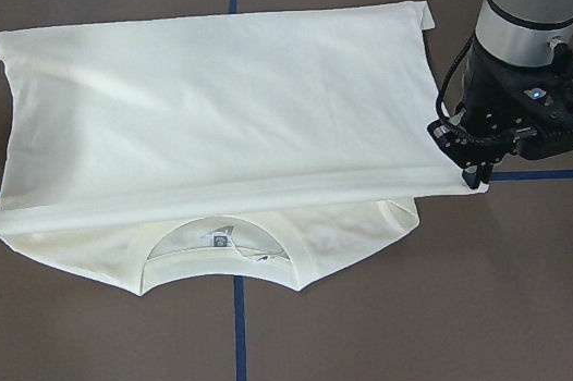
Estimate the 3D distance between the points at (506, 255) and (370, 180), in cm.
18.5
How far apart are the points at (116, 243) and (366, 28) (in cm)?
37.5
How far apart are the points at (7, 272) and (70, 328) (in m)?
0.09
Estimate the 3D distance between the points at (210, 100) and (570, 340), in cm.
46.1
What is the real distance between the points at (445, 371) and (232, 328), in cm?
21.9
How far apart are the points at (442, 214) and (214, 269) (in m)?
0.26
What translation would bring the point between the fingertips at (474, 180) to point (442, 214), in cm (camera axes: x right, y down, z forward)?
-1.8, 4.7, 7.0
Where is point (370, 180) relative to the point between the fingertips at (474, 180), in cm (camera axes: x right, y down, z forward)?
-10.6, -0.1, -0.5
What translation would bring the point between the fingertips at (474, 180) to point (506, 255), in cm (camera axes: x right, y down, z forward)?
4.7, 8.8, 5.1
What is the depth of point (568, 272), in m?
0.81
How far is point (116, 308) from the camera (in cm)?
77.6
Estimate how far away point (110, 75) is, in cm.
85.3
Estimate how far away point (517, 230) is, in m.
0.82
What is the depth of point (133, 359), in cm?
75.4
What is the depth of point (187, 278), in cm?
78.9
